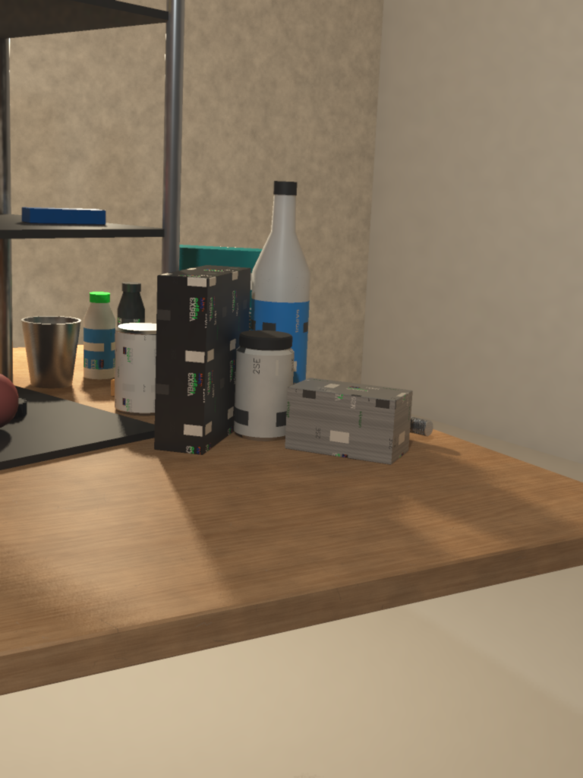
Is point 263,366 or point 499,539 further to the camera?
point 263,366

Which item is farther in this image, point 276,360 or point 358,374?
point 358,374

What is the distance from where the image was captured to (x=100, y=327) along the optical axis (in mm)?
1480

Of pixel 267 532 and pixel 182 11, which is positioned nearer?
pixel 267 532

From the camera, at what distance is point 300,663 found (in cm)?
236.3

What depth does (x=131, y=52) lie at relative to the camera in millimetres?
4193

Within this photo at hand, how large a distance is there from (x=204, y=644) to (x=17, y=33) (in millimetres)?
870

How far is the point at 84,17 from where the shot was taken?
109.2cm

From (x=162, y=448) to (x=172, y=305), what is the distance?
0.528 ft

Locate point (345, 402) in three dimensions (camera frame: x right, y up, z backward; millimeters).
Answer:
(60, -15, -1112)

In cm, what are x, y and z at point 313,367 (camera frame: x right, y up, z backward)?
(11.4, 11.1, -511.8)

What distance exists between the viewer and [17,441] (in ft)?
3.594

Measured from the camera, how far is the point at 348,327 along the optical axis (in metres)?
5.209

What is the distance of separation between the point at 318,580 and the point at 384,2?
4.676 meters

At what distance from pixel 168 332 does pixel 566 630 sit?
6.147 feet

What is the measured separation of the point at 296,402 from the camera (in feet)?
3.726

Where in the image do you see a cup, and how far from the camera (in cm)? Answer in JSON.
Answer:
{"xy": [51, 349], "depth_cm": 139.9}

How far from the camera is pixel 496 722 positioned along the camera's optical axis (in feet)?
7.015
